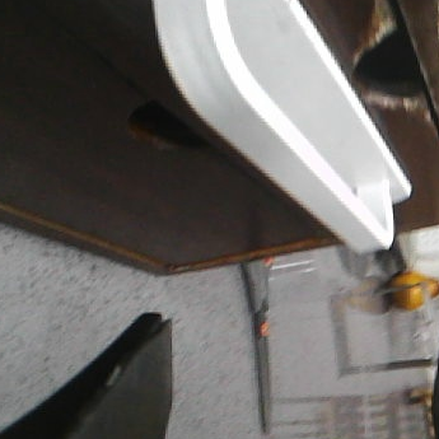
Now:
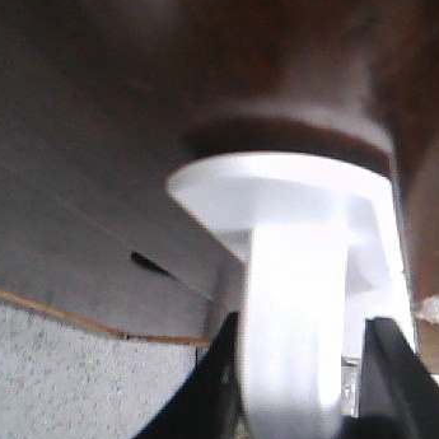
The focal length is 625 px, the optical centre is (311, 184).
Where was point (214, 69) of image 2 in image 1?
out of view
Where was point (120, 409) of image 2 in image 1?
[182, 337]
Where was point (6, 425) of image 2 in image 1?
[80, 344]
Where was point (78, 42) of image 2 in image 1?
out of view
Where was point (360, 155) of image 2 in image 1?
out of view
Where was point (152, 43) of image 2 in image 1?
out of view
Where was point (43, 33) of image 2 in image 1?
out of view
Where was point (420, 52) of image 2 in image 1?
out of view
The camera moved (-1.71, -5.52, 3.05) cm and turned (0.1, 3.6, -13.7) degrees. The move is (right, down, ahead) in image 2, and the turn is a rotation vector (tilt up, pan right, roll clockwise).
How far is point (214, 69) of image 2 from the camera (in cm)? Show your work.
Same point in image 1: out of view, so can't triangulate
Depth by eye ≈ 6.6 cm
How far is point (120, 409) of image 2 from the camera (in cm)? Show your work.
Same point in image 1: (182, 337)
Lens distortion: small
Corrected for the turn = (182, 337) rotated by (-0.1, -3.6, 13.7) degrees = (107, 300)
Shift in y = 300 − 409 = -109 px
Pixels from centre = 300 − 184 = 116 px
Depth = (focal length × move down − pixels from centre × move ahead) / shift = (625 × (-5.52) − 116 × 3.05) / (-109) = (-3450 − 353.8) / (-109) = -3803.8 / (-109) = 34.9 cm
